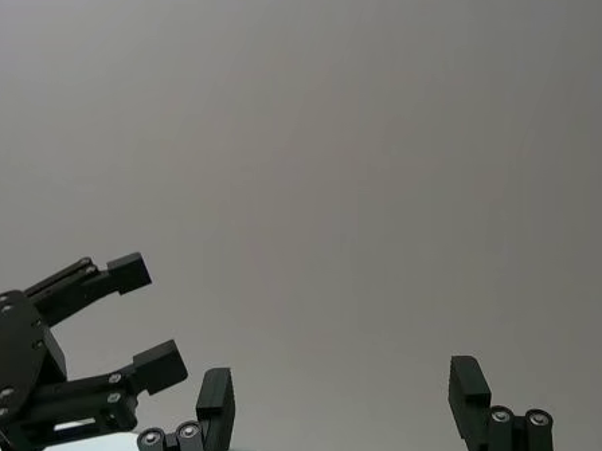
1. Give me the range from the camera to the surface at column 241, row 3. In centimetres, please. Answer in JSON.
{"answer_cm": 39.6}
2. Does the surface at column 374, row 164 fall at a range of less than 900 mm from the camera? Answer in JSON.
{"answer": true}
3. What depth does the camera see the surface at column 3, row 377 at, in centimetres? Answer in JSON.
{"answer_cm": 21.9}
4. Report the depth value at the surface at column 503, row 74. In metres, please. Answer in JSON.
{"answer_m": 0.331}
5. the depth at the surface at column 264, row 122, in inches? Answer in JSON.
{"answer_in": 16.4}
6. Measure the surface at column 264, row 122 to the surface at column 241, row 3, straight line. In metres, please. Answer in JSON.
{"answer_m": 0.090}
